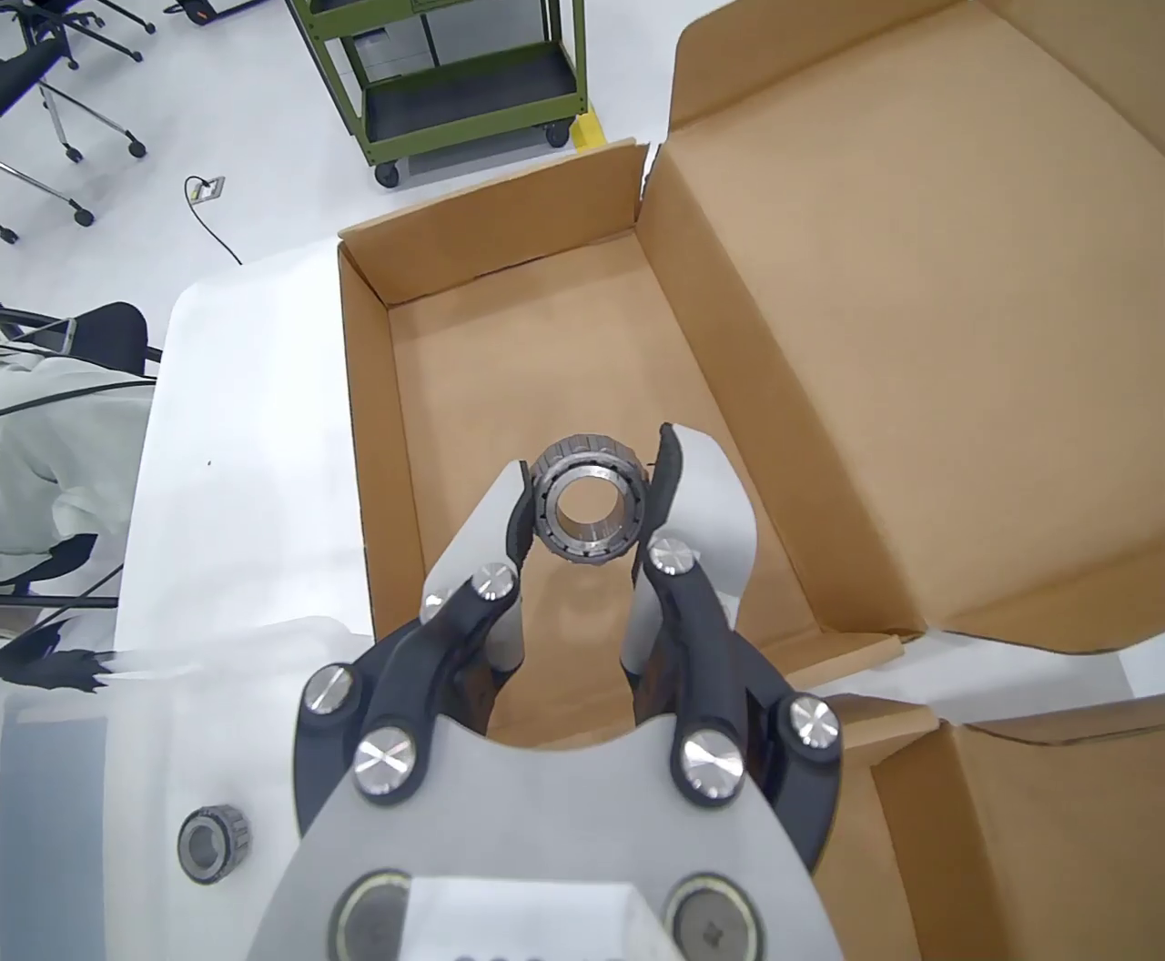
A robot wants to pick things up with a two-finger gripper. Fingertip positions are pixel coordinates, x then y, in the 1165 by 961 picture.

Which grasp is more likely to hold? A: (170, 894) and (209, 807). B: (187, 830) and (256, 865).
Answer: B

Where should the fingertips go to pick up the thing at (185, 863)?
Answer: [[209, 783], [238, 895]]

